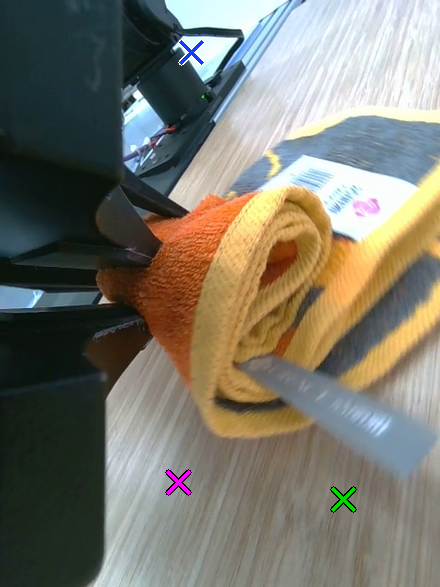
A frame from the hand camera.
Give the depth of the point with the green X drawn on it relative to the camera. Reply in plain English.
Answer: I'd estimate 8.8 cm.
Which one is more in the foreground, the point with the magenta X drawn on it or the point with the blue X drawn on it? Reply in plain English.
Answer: The point with the magenta X drawn on it is in front.
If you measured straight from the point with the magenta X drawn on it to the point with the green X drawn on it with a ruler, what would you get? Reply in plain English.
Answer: About 5.7 cm.
